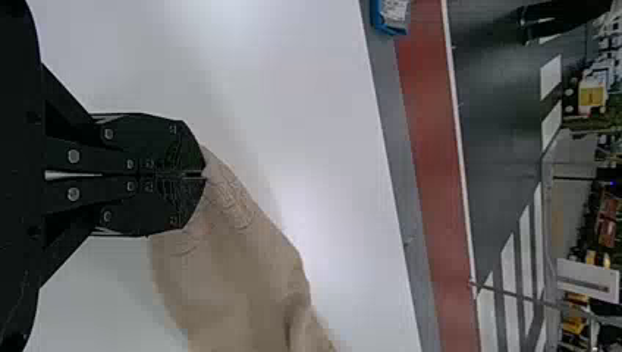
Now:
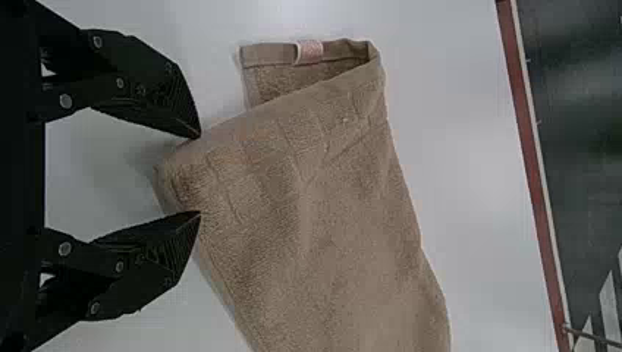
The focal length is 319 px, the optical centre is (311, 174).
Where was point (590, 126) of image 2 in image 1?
[506, 107]
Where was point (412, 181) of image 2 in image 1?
[278, 178]
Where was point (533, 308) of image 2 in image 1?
[390, 268]
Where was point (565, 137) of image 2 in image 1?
[483, 116]
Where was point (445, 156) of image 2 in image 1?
[310, 156]
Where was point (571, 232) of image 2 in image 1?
[482, 200]
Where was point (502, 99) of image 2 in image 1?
[368, 106]
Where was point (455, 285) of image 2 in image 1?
[317, 254]
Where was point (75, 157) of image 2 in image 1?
out of view
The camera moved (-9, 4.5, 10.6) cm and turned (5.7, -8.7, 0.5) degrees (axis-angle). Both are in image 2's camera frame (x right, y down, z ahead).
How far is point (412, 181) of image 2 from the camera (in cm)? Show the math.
Match in image 1: (278, 178)
Lens distortion: small
Corrected for the turn = (278, 178) rotated by (-5.7, 8.7, -0.5) degrees = (327, 210)
Shift in x = 327 - 412 = -85 px
Pixels from centre = 327 - 311 = 16 px
Depth = (focal length * move right - pixels from centre * move ahead) / shift = (319 * (-9) - 16 * 10.6) / (-85) = (-2871 - 169.6) / (-85) = -3040.6 / (-85) = 35.8 cm
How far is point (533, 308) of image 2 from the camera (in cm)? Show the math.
Match in image 1: (390, 268)
Lens distortion: small
Corrected for the turn = (390, 268) rotated by (-5.7, 8.7, -0.5) degrees = (449, 309)
Shift in x = 449 - 533 = -84 px
Pixels from centre = 449 - 311 = 138 px
Depth = (focal length * move right - pixels from centre * move ahead) / shift = (319 * (-9) - 138 * 10.6) / (-84) = (-2871 - 1462.8) / (-84) = -4333.8 / (-84) = 51.6 cm
